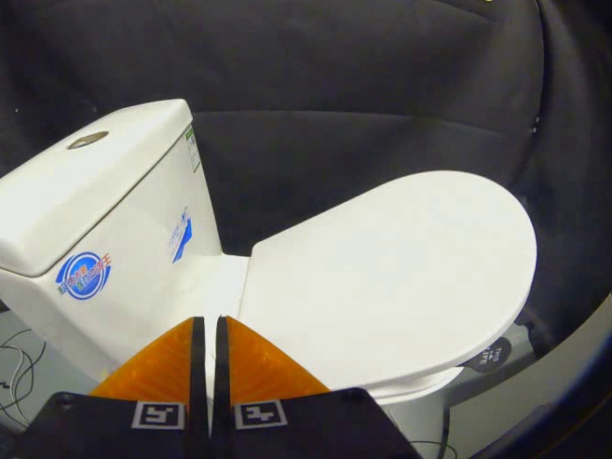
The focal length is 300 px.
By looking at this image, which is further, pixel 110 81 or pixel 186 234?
pixel 110 81

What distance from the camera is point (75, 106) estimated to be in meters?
0.603

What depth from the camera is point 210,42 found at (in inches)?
22.60

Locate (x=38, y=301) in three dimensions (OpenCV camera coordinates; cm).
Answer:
(-21.5, 8.3, 17.2)

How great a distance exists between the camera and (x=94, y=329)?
0.219m

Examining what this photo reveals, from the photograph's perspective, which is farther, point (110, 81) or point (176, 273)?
point (110, 81)

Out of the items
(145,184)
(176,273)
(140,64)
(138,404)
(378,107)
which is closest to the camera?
(138,404)

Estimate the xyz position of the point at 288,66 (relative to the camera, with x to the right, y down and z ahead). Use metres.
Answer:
(-0.017, -0.467, 0.659)

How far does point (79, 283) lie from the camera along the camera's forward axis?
19.7 centimetres

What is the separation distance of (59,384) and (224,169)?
0.785 meters

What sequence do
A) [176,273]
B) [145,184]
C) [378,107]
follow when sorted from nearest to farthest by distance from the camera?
1. [145,184]
2. [176,273]
3. [378,107]

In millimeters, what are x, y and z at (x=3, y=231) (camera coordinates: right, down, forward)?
(-204, 11, 128)

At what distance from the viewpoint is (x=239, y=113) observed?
0.732 m

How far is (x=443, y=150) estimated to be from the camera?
88.1 cm

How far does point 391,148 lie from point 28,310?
93.4cm

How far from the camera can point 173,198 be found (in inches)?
14.57

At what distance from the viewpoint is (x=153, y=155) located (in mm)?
301

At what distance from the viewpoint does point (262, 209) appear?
0.952m

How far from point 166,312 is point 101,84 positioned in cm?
72.1

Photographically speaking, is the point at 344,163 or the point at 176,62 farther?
the point at 344,163

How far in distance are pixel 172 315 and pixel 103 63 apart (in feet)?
2.450

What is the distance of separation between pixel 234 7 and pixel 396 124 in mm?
572

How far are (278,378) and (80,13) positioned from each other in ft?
3.066
